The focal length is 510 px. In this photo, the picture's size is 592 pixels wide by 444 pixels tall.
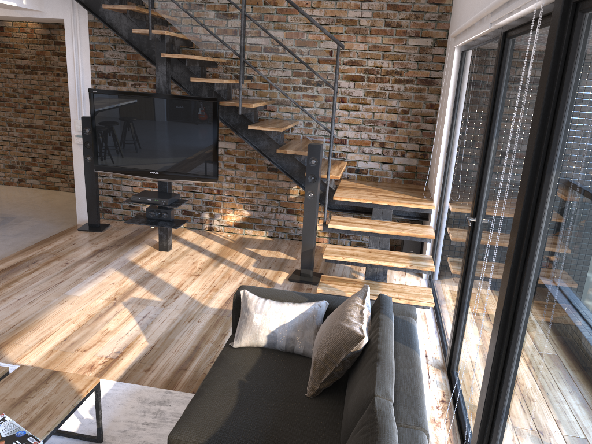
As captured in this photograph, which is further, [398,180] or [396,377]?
[398,180]

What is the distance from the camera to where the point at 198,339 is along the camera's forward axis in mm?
3456

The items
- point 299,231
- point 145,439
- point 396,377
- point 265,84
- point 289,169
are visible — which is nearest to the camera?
point 396,377

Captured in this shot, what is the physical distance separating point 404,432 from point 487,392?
1.82 ft

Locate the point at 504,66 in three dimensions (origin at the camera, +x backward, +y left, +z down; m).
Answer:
(-2.68, -1.09, -0.86)

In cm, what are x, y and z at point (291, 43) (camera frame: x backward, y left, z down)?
(-416, 4, -151)

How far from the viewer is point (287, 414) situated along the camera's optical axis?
216 centimetres

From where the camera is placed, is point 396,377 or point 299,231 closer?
point 396,377

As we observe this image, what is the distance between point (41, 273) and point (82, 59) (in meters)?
2.48

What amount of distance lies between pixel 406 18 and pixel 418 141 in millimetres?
1160

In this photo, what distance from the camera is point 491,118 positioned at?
2.80 metres

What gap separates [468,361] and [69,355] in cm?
237

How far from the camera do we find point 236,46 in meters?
4.23

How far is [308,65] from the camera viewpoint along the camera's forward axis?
416cm

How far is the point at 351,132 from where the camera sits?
5.22m

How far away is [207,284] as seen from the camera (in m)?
4.34

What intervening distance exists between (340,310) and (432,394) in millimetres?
996

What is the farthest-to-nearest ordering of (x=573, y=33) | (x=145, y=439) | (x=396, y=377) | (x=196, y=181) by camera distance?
(x=196, y=181) > (x=145, y=439) > (x=396, y=377) > (x=573, y=33)

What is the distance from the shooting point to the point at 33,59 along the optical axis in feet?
24.4

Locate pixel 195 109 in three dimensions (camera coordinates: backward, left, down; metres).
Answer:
(-4.45, 0.88, -1.04)

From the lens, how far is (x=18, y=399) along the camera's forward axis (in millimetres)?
2170

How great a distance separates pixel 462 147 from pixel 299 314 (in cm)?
190

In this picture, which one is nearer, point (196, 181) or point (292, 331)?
point (292, 331)
